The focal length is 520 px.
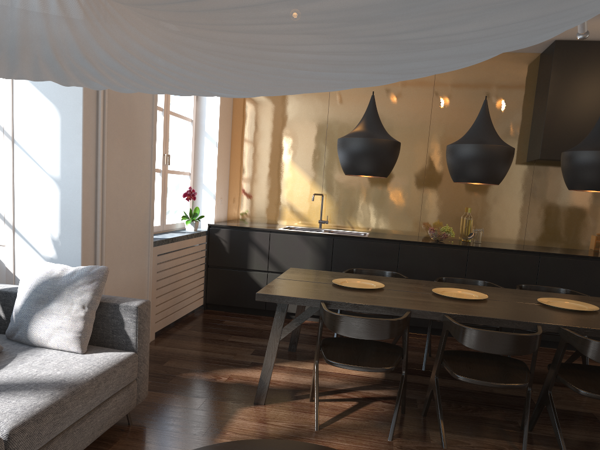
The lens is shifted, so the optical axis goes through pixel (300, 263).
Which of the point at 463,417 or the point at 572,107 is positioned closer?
the point at 463,417

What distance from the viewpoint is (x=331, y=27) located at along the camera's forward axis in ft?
1.55

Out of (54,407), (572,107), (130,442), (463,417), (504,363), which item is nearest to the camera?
(54,407)

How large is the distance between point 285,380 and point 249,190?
111 inches

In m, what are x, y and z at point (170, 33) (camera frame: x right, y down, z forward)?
(-0.14, -0.25, 0.57)

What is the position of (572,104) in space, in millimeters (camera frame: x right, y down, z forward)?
(2470, -1446, 4701)

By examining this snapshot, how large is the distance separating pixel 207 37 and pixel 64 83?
0.44 metres

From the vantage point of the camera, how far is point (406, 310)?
2.91 meters

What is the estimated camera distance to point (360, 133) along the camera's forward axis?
3.24 m

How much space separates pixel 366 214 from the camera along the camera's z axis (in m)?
5.61

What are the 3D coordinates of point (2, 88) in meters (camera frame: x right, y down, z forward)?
(-1.76, -1.04, 3.05)

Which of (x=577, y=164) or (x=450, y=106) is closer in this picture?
(x=577, y=164)

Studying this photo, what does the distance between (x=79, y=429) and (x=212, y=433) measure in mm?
722

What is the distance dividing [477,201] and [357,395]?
2.93 meters

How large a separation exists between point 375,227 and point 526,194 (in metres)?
1.57

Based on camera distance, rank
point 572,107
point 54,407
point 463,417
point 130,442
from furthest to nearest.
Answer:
point 572,107 → point 463,417 → point 130,442 → point 54,407

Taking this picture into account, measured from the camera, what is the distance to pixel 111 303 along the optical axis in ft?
8.85

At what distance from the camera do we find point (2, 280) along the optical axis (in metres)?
3.23

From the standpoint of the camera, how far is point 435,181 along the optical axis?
17.9 feet

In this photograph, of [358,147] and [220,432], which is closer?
[220,432]

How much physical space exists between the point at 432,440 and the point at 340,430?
504 millimetres

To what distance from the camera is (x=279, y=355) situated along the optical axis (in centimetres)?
406

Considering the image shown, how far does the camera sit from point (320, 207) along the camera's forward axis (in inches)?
224
